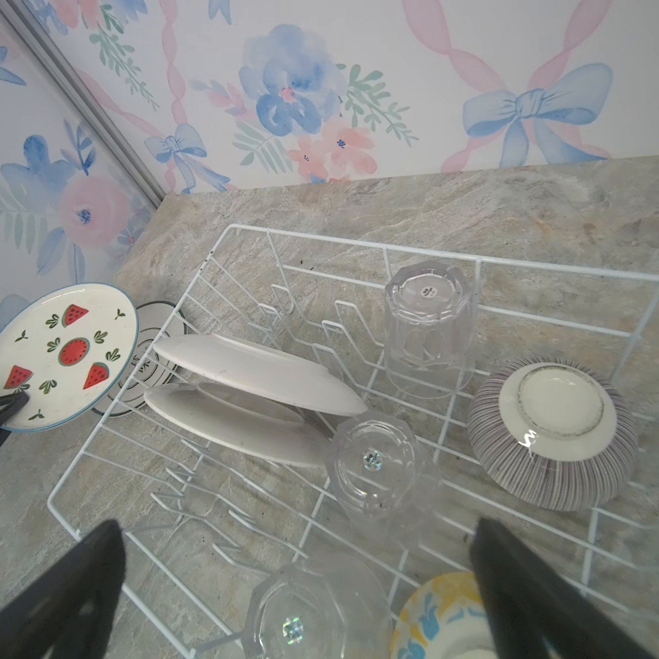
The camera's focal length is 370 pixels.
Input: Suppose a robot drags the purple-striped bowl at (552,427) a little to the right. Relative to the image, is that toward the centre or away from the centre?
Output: away from the centre
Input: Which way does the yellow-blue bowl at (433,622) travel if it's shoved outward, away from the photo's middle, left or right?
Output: right
